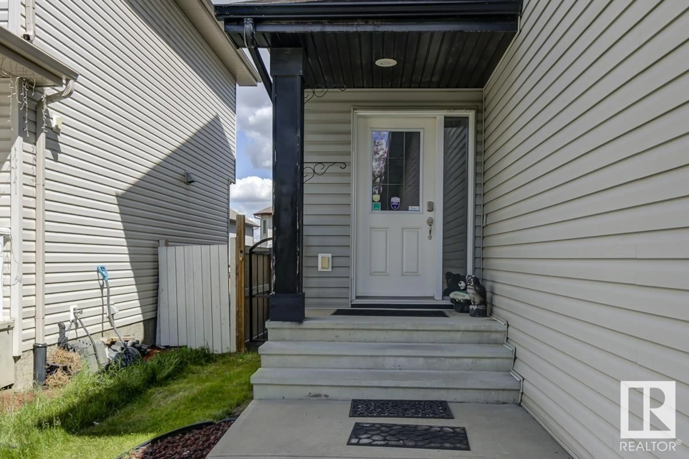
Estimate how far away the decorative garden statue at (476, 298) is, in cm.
401.6
